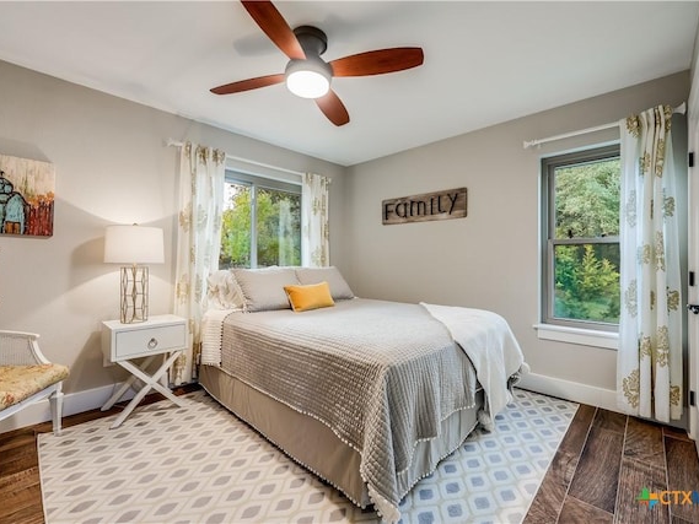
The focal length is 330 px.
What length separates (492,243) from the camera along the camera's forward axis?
3130 millimetres

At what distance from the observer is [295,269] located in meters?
3.26

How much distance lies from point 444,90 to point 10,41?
2.85 metres

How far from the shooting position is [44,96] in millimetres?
2299

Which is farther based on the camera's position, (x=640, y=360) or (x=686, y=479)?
(x=640, y=360)

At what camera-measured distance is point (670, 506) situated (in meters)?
1.54

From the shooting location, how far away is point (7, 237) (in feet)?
7.07

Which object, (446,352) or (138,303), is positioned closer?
(446,352)

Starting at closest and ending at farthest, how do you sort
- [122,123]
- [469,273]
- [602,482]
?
1. [602,482]
2. [122,123]
3. [469,273]

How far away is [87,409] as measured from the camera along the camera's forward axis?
8.09 feet

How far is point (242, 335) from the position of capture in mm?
2291

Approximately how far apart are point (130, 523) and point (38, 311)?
1.68 m

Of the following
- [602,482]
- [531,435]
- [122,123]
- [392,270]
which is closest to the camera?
[602,482]

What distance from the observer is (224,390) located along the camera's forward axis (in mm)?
2499

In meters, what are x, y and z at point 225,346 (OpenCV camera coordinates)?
(-0.94, 0.64, 2.46)

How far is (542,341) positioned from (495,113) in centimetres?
205

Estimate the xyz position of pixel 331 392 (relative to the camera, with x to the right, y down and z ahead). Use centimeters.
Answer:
(-9, 64, 160)

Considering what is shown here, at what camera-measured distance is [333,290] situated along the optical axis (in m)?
3.28

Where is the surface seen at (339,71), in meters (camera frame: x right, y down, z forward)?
(-0.06, -1.11, 1.90)

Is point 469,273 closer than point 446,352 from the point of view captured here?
No

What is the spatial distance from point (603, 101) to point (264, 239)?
3.33 m

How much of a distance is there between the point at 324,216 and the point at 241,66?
2.06 metres

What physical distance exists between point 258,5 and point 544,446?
280cm
